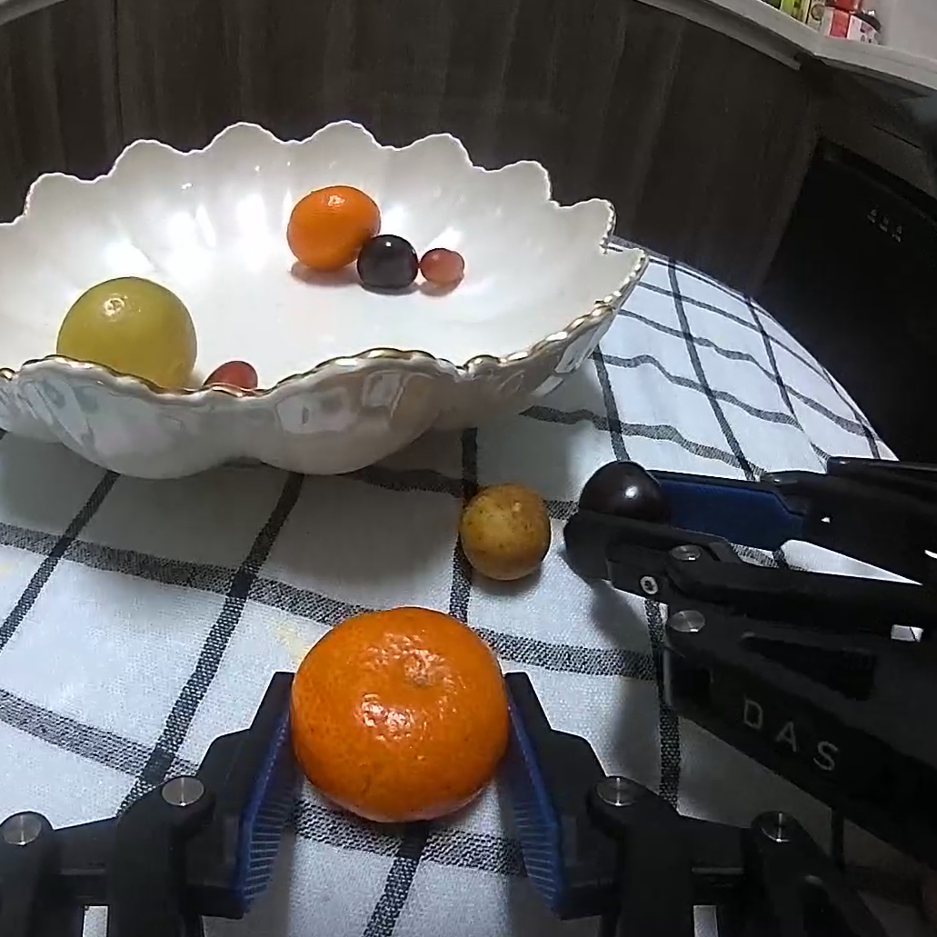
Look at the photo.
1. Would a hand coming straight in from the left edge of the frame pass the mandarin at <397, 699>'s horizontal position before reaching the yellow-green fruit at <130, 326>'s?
No.
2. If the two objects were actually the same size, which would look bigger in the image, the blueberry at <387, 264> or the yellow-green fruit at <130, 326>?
The yellow-green fruit.
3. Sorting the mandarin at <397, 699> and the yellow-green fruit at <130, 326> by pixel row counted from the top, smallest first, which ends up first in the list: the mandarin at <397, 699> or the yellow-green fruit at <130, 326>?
The yellow-green fruit.
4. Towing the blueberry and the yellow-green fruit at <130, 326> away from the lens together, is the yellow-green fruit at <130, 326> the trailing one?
Yes.
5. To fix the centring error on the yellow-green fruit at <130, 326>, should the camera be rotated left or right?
Left.
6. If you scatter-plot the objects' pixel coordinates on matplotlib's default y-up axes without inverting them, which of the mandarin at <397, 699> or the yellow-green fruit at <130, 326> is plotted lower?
The yellow-green fruit.
